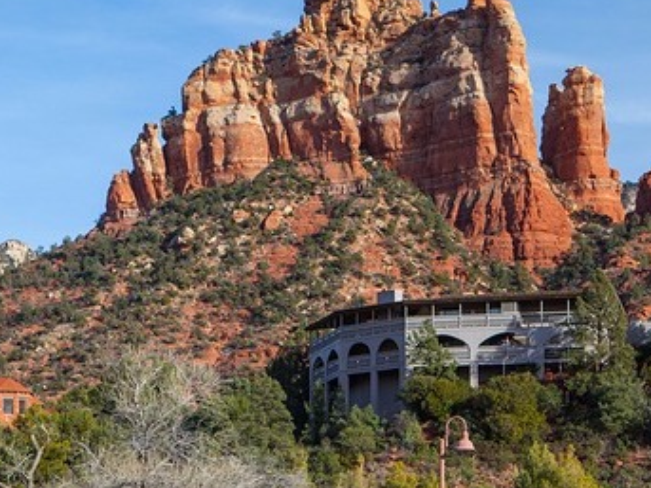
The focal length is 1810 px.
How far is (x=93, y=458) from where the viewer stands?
1927 inches

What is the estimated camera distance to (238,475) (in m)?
46.9

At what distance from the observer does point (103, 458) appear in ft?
171

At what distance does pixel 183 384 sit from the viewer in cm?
7005

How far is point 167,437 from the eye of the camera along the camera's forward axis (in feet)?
171
